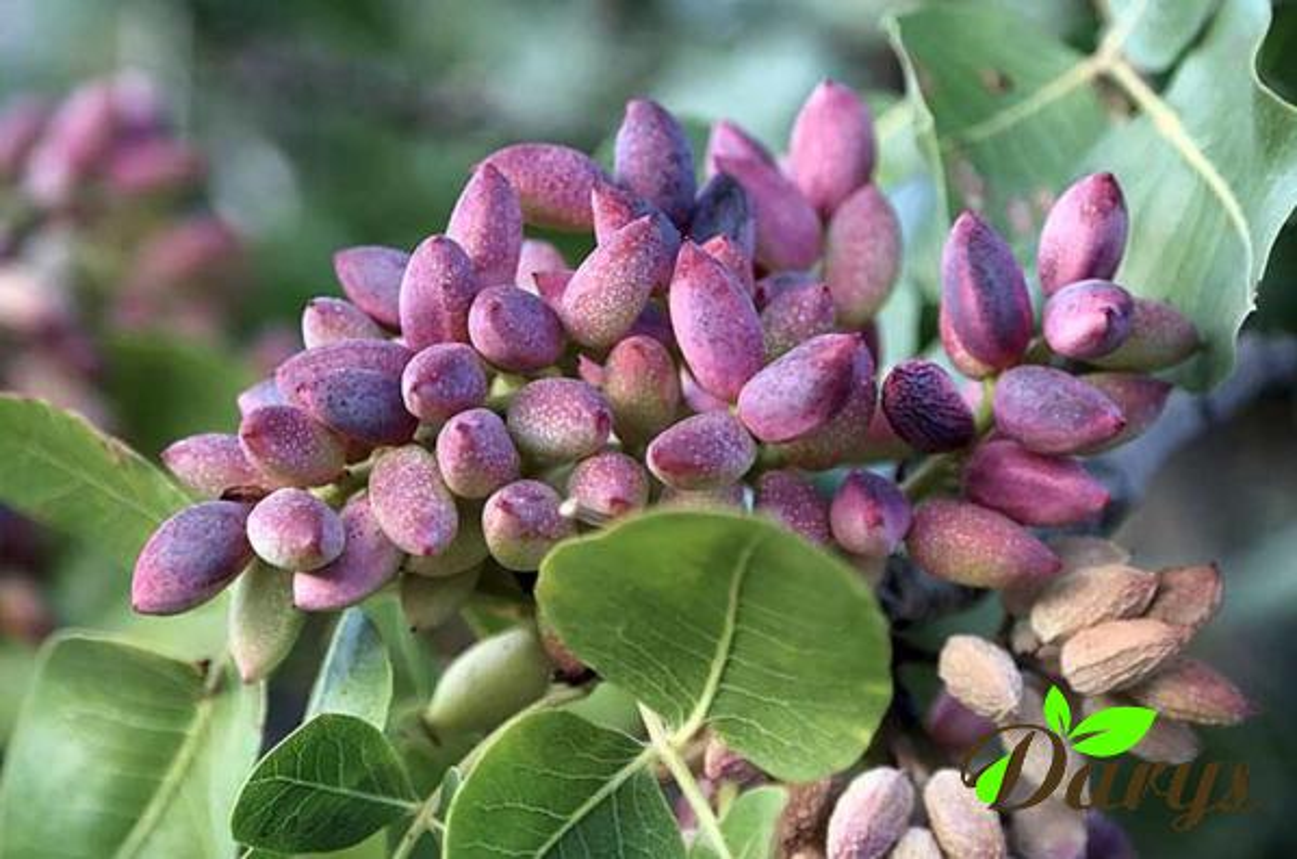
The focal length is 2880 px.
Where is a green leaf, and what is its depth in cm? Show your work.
Position in the image: (727, 634)
Edges: (554, 552), (883, 703)
Span in pixels = sqrt((883 - 554)^2 + (703 - 552)^2) = 362 px
Physical span: about 4.6 cm
Distance from the camera = focal length * physical span / span in pixels = 2880 * 4.6 / 362 = 36.6 cm
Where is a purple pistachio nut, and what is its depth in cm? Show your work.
Position in the image: (714, 324)
Edges: (688, 241), (736, 398)
Span in pixels = sqrt((736 - 688)^2 + (398 - 241)^2) = 164 px
Physical span: about 2.2 cm
Distance from the camera = focal length * physical span / span in pixels = 2880 * 2.2 / 164 = 38.6 cm
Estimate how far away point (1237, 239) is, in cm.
44.0
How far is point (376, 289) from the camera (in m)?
0.421
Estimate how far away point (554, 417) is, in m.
0.393
